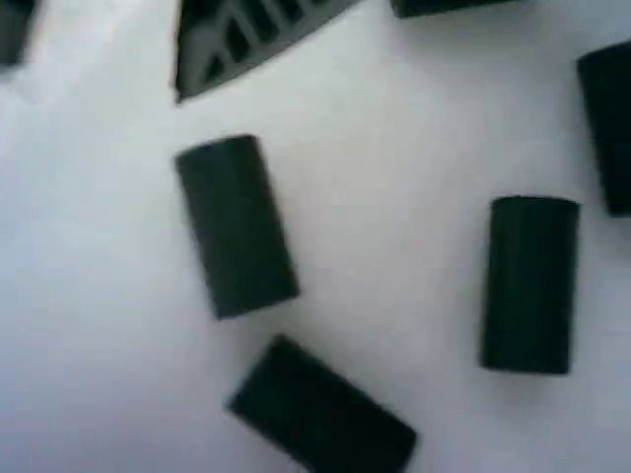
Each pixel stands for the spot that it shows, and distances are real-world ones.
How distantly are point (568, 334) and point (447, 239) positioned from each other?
0.073 m

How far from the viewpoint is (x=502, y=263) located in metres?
0.220

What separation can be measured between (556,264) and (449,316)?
58 mm

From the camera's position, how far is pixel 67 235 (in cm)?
20.8

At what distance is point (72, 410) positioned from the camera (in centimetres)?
20.9

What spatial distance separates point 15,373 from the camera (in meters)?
0.205

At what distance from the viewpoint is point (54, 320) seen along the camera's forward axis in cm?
20.7

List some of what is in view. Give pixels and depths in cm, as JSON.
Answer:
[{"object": "sleeves", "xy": [237, 226], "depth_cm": 19.6}]

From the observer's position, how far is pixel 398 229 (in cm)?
23.0

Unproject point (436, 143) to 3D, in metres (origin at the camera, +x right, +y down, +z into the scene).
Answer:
(0.057, -0.049, 0.232)

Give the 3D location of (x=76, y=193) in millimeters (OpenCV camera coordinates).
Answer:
(-117, -20, 208)

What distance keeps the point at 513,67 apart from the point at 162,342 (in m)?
0.229

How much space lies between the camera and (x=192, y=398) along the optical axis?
216 mm

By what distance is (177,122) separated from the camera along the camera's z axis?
0.213 m

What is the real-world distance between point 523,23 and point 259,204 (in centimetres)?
17.2
